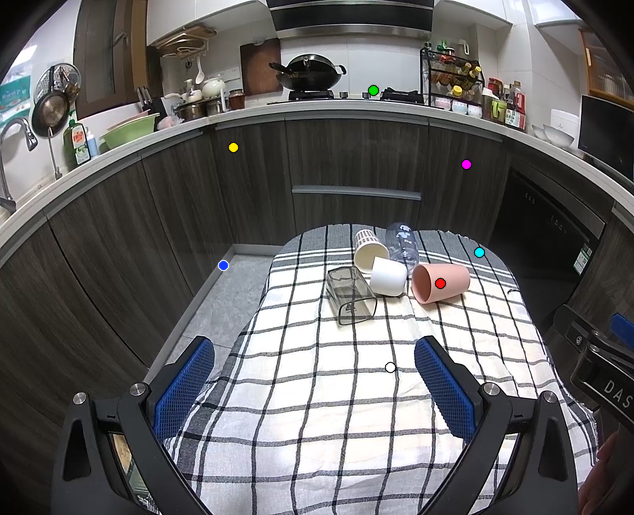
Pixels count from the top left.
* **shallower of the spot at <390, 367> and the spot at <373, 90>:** the spot at <390, 367>
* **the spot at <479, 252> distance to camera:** 54.7 cm
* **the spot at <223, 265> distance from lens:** 130.0 cm
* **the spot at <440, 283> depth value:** 39.2 cm
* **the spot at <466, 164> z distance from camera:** 83.5 cm
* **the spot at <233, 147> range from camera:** 100.0 cm
